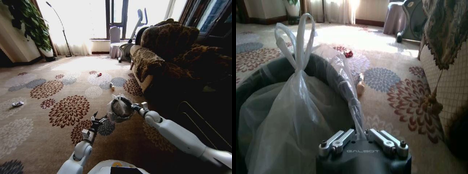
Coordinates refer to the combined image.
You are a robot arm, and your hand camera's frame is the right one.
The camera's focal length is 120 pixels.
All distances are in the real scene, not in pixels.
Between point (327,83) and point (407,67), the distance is 128.6 cm.
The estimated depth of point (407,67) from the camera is 130.5 cm.
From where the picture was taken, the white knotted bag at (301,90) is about 17.0 cm away.
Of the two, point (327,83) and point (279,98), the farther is point (327,83).
